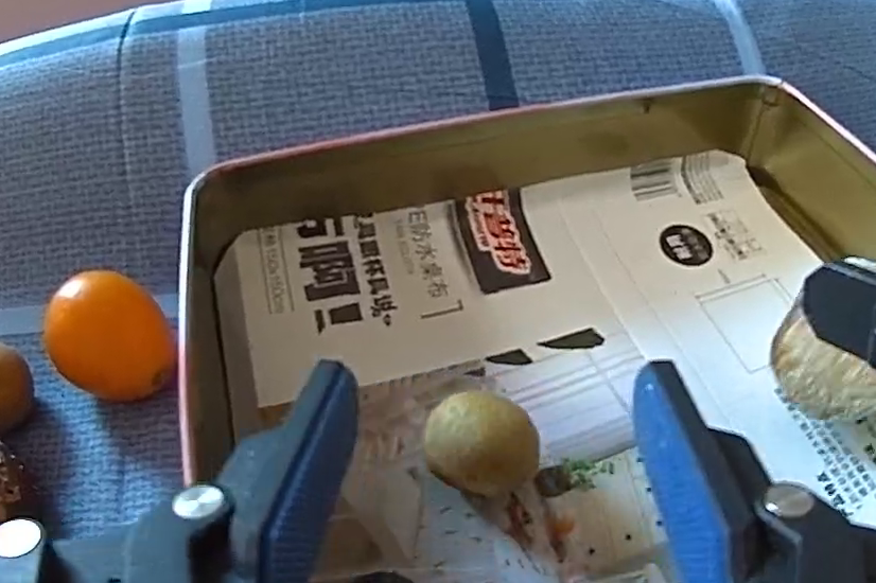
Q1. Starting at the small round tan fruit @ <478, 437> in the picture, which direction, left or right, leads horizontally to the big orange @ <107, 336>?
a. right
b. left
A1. b

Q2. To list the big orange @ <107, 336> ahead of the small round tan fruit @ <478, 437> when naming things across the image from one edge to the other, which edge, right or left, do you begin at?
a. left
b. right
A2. a

